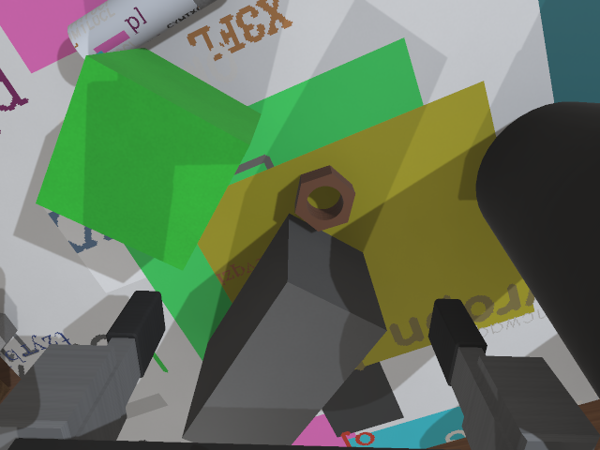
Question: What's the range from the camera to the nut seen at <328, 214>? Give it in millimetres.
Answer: Close to 155 mm.

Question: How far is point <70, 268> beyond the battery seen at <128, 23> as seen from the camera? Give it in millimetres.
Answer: By about 50 mm.

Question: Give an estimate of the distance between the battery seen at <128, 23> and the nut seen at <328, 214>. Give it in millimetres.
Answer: About 87 mm.

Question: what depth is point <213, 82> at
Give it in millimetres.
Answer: Depth: 140 mm.

